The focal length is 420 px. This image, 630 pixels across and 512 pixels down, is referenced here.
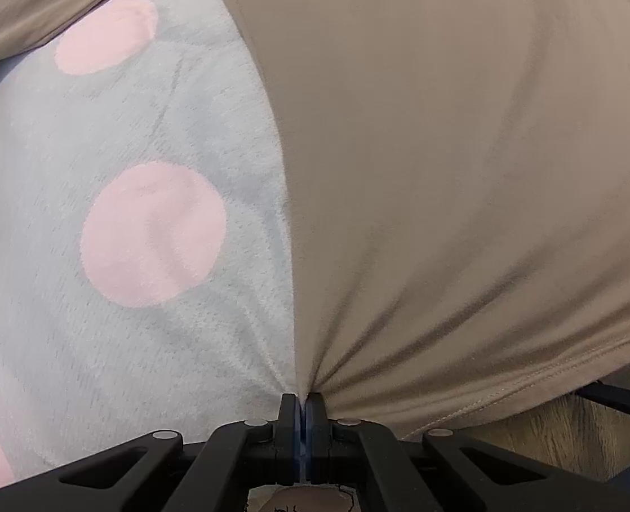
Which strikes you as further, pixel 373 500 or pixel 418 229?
pixel 418 229

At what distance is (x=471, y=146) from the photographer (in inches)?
7.18

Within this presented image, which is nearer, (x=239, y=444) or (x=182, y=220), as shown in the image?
(x=239, y=444)

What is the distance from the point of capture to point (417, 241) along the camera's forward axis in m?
0.169

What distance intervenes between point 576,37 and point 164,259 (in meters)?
0.274

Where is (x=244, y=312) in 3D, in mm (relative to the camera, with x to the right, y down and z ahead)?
(-29, 23, 174)

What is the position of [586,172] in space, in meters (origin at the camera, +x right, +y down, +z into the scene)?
(0.137, -0.047, 0.180)

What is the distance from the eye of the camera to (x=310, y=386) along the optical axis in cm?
15.4

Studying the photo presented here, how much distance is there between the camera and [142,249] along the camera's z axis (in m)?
0.183

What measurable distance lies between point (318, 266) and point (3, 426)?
7.30 inches

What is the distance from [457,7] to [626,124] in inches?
4.68

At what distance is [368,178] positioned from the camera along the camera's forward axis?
0.182 m

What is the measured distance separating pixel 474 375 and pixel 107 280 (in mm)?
168

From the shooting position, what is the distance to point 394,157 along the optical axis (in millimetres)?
184

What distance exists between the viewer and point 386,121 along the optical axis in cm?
18.9

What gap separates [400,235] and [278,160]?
0.212ft

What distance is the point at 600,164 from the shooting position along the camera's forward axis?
0.594 feet

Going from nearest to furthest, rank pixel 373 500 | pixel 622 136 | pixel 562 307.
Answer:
pixel 373 500 < pixel 562 307 < pixel 622 136

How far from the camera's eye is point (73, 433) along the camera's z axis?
163mm

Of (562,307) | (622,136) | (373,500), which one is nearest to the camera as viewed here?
(373,500)

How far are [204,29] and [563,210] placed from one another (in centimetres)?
21.3

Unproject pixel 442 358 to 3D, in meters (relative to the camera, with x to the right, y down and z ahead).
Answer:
(0.051, 0.040, 0.159)

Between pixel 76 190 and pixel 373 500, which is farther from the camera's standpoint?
pixel 76 190
